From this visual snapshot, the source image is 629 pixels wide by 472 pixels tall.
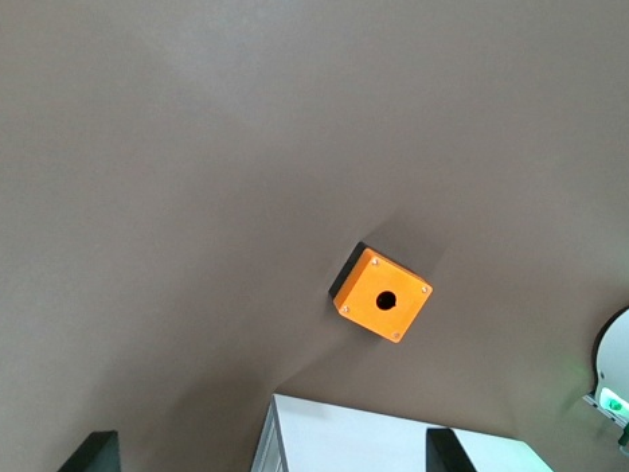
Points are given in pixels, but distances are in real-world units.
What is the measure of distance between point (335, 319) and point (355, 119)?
8.91 inches

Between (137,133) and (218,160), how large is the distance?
0.084 metres

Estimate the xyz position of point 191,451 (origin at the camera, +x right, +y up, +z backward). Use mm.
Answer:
(-149, -260, -617)

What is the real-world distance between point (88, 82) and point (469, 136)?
398 mm

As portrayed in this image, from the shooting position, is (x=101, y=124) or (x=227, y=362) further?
(x=227, y=362)

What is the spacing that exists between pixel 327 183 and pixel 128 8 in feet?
0.845

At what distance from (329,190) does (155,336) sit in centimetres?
25.3

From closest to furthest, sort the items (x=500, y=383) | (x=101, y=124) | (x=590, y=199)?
(x=101, y=124), (x=590, y=199), (x=500, y=383)

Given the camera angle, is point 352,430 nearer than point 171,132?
No

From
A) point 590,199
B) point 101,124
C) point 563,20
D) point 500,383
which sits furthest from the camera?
point 500,383

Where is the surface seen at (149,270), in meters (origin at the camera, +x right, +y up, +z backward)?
(-0.178, -0.038, -0.557)

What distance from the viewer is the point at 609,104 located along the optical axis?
58.7cm

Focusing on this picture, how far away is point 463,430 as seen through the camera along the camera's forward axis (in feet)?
2.165

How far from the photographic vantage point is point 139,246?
1.803 feet

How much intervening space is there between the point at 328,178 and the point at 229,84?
140 millimetres

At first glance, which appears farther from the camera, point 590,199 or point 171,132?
point 590,199

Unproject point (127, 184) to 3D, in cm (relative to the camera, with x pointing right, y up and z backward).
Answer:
(-19.3, 5.2, -53.2)

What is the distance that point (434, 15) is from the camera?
1.758ft

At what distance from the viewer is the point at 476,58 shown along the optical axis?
0.553m

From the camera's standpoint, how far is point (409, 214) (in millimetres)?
585

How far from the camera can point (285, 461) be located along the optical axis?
0.485 meters

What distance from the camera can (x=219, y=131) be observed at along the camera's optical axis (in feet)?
1.749

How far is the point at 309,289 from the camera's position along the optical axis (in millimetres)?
589
